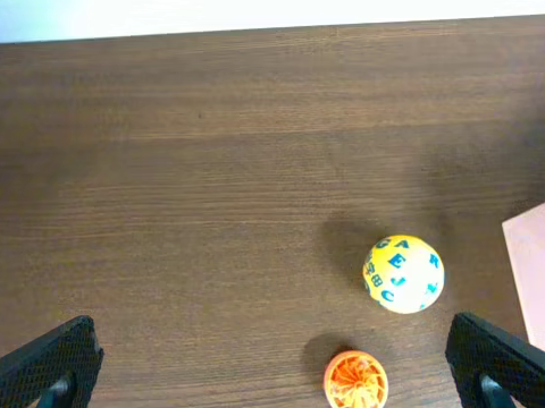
Sliding the camera sideways to get the orange lattice toy out of the shot quickest, which way should it move, left or right?
(A) right
(B) left
B

From the wrist camera's view, which side of the orange lattice toy faces away from the gripper: right or left?
(A) right
(B) left
A

